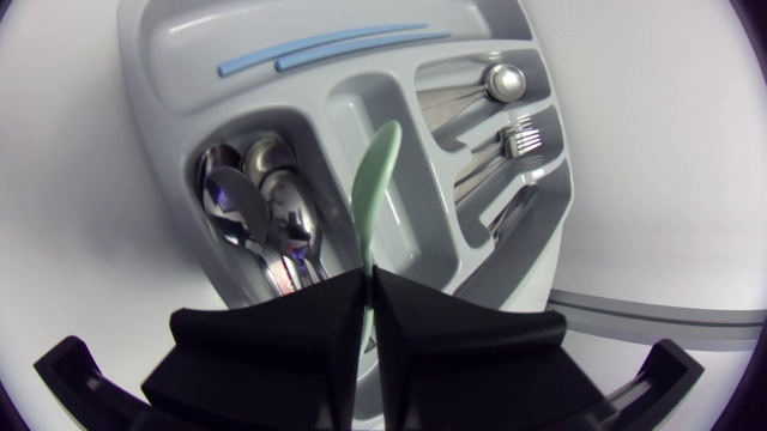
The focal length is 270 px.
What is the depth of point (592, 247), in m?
0.510
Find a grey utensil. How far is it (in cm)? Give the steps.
Position in the image: (296, 228)
Edges: (274, 233), (319, 220)
Apparent size = √((319 − 274)² + (233 − 220)²) = 47 px
Physical size ≈ 2.4 cm
Depth = focal length × physical size ÷ apparent size = 270 × 2.4 ÷ 47 = 13.8 cm
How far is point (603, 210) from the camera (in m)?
0.456
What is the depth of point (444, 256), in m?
0.165
